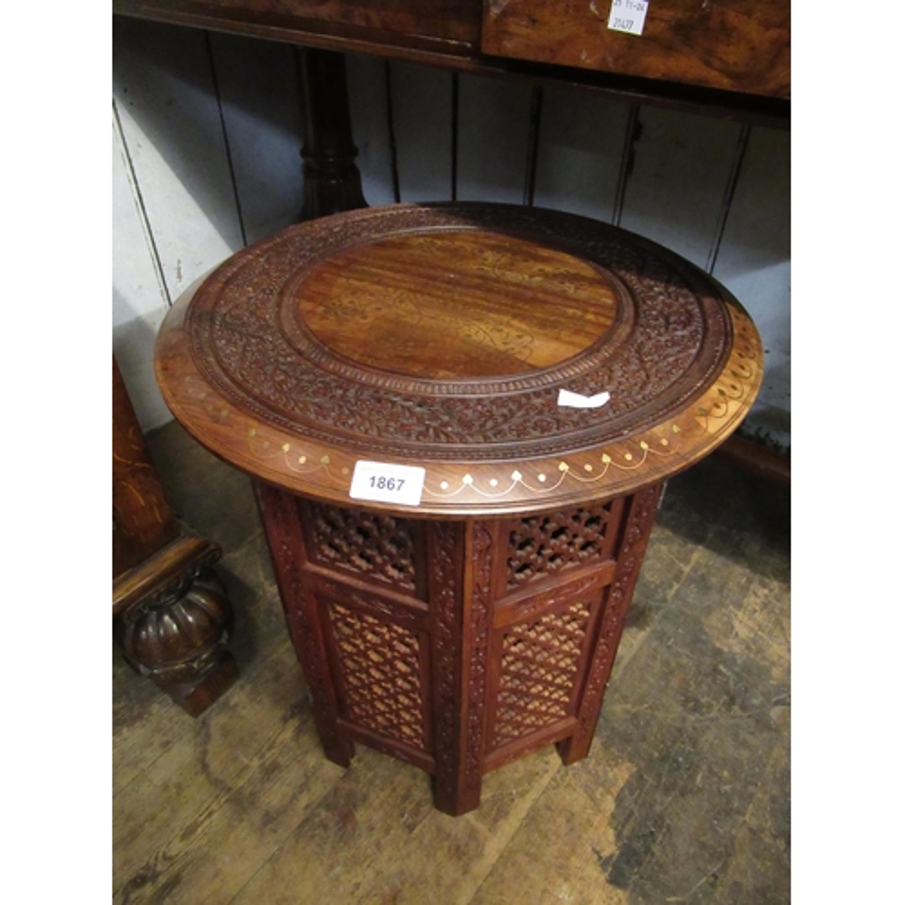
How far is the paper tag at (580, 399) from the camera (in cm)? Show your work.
Edge pixels: (557, 399), (609, 401)
Physical size ≈ 5.0 cm
Apparent size = √((609 - 557)² + (401 - 399)²) = 52 px
Focal length ≈ 680 px
Depth = focal length · physical size / apparent size = 680 · 5.0 / 52 = 65.4 cm
